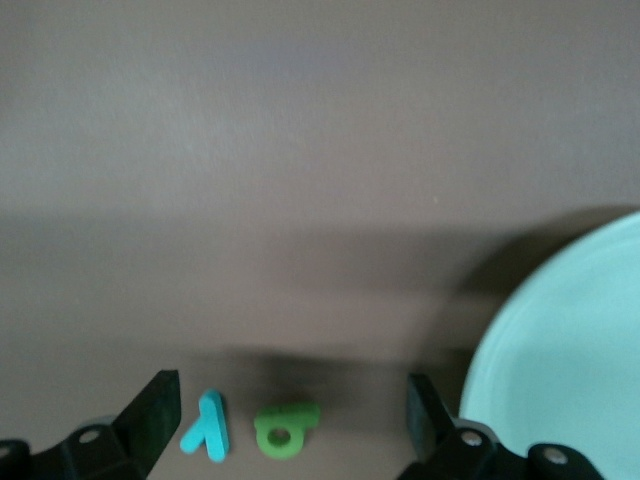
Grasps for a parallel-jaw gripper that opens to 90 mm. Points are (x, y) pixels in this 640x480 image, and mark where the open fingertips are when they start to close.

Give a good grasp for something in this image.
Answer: [[153, 414], [263, 462]]

